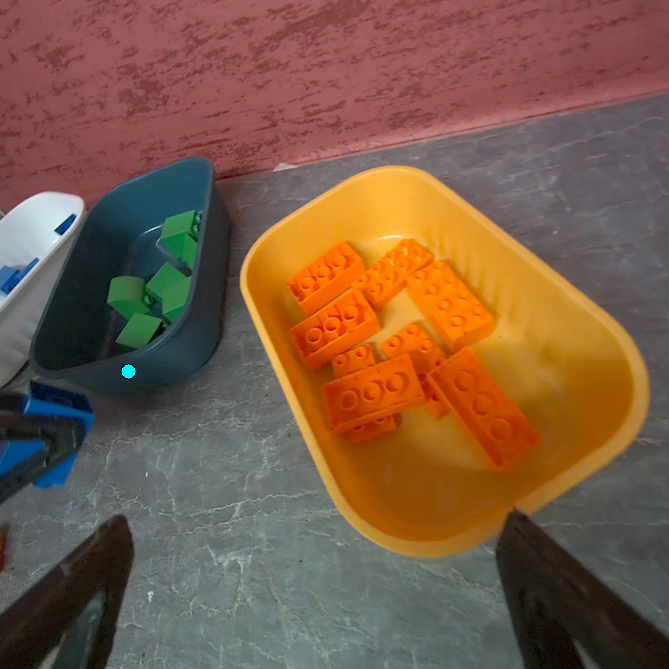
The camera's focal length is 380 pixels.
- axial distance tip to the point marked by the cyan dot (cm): 19
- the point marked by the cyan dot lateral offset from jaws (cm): left 14
